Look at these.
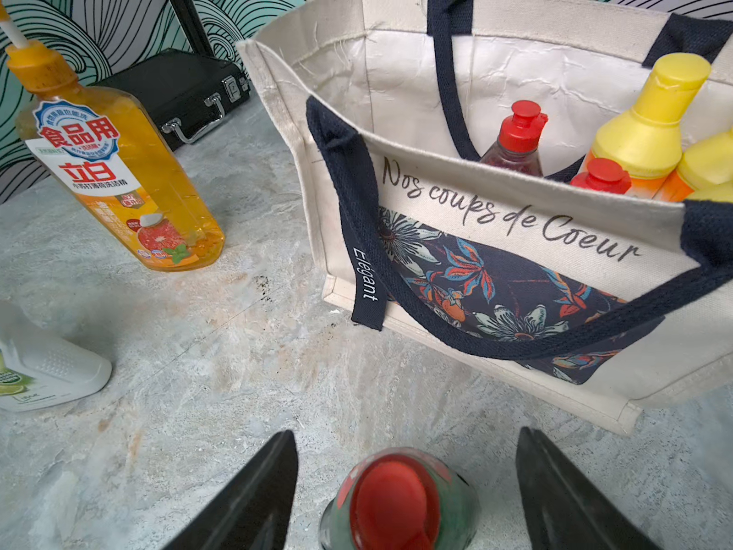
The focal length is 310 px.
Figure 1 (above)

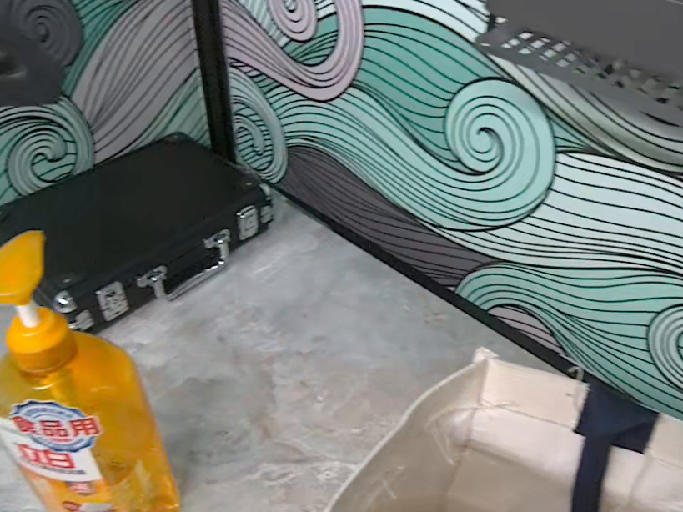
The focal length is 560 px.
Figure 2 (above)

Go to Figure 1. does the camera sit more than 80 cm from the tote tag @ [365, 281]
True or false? false
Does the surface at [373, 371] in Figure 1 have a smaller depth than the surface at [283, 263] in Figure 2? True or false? true
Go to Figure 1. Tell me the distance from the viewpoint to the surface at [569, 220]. 15.9 cm
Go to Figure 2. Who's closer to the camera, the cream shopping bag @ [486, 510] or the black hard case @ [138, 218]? the cream shopping bag
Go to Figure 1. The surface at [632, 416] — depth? 26.6 cm
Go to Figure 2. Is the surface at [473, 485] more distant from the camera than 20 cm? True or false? true
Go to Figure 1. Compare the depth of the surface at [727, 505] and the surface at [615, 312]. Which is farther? the surface at [727, 505]
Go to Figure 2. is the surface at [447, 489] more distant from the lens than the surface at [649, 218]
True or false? false
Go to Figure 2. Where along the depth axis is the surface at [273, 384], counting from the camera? 60.0 cm
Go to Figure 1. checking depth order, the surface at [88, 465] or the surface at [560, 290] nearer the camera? the surface at [560, 290]
